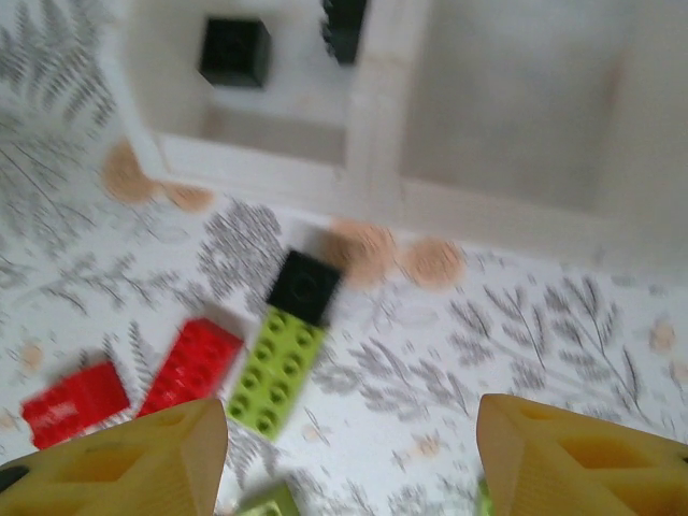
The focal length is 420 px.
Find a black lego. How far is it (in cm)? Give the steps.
Pixel: (304, 286)
Edge pixels: (293, 315), (318, 260)
Span in the image = √((318 - 293)² + (315 - 260)²) = 60 px
Real span ≈ 3.1 cm
Distance = focal length · real span / span in the image = 420 · 3.1 / 60 = 21.7 cm
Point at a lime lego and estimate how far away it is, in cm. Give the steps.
Pixel: (277, 371)
Edge pixels: (249, 427), (298, 319)
Span in the image = √((298 - 249)² + (427 - 319)²) = 119 px
Real span ≈ 6.2 cm
Distance = focal length · real span / span in the image = 420 · 6.2 / 119 = 21.9 cm
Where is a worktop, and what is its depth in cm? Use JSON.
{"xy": [538, 324], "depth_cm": 21.8}
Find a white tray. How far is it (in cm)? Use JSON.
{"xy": [371, 140], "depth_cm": 16.8}
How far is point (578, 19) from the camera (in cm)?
22.0
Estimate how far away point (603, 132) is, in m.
0.21
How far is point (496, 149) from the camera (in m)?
0.22
